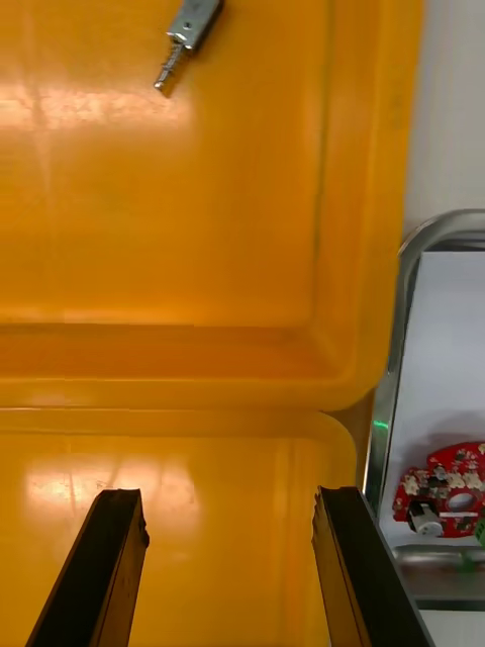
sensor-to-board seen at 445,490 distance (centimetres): 26
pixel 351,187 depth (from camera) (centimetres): 18
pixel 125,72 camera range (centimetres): 20
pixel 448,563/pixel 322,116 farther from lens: pixel 448,563
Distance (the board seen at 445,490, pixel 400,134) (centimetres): 23
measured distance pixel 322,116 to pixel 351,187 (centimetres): 6
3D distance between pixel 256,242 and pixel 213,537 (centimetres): 21
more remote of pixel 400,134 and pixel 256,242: pixel 256,242
